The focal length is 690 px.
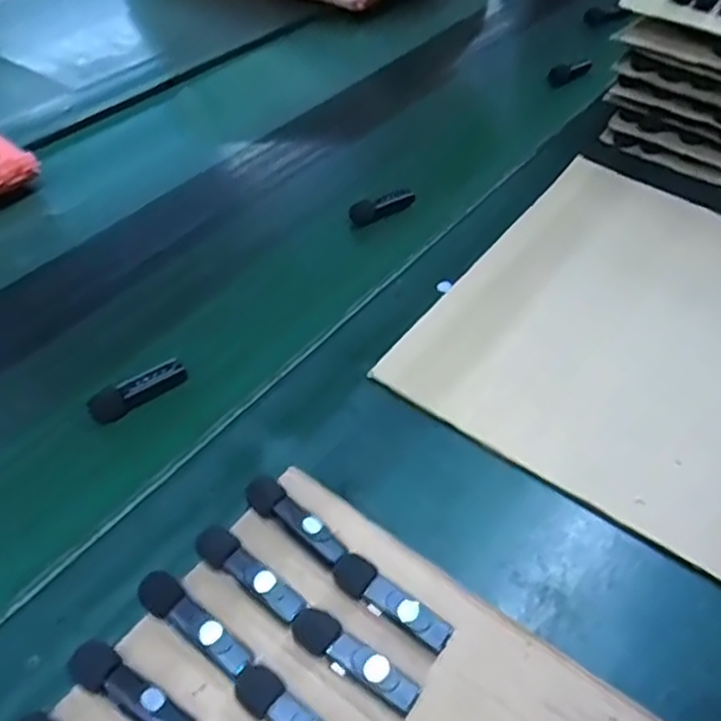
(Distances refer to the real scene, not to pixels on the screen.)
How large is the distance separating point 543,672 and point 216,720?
0.15 m

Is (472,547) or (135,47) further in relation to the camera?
(135,47)

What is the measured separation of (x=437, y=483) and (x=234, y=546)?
0.440 feet

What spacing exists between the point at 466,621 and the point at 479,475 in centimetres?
10.5

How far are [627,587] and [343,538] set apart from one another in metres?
0.16

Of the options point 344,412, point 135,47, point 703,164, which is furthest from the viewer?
point 135,47

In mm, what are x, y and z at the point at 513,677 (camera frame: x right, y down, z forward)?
(73, 151, 331)

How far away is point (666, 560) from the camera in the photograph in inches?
15.75

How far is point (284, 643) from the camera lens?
13.31 inches

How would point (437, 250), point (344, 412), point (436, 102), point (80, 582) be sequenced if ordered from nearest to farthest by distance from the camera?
point (80, 582) → point (344, 412) → point (437, 250) → point (436, 102)

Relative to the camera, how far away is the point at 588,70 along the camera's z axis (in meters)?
0.88

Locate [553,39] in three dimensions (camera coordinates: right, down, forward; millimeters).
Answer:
(298, -496, 1075)

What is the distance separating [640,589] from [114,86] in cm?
75.1

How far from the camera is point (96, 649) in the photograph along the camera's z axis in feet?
1.04

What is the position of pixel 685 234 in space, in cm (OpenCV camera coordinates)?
(28.6, -11.0, 61.1)

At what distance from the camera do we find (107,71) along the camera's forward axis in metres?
0.82

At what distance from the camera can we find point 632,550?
40.3 centimetres

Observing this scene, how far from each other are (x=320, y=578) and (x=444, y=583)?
2.54 inches

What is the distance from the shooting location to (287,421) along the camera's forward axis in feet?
1.47

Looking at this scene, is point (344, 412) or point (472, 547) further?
point (344, 412)

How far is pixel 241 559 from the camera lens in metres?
0.35

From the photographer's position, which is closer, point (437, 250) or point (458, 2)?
point (437, 250)

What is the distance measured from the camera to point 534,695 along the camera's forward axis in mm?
326
